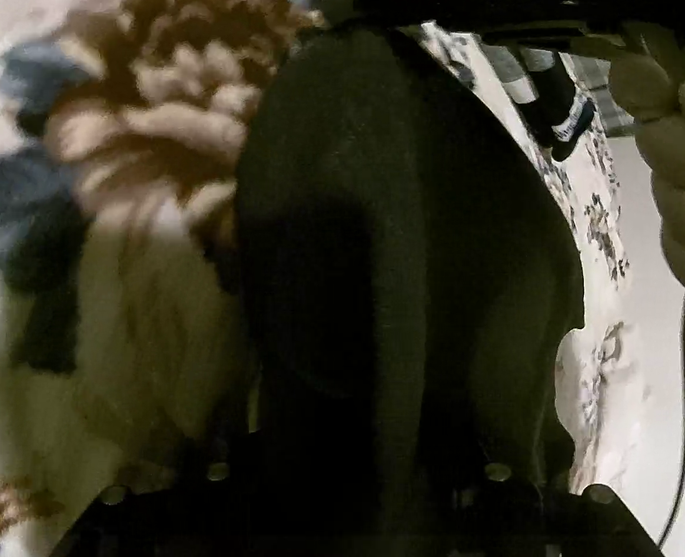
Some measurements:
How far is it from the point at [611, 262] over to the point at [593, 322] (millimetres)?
roughly 227 millimetres
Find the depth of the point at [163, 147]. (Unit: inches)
roughly 3.9 inches
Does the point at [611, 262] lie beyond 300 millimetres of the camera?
yes
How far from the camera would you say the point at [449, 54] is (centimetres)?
roughly 25.7 centimetres
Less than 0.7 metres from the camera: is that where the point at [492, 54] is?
yes
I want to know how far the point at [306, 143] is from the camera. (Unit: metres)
roughly 0.117 metres
